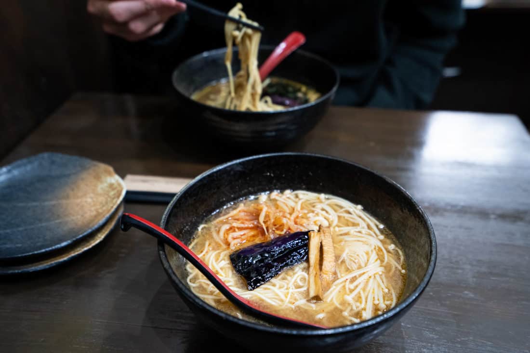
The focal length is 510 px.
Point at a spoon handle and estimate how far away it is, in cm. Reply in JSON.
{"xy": [205, 270], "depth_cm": 39.4}
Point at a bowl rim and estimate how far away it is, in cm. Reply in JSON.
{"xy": [300, 330], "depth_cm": 33.3}
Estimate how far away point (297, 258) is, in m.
0.45
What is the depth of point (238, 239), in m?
0.47
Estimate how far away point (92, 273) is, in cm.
48.4
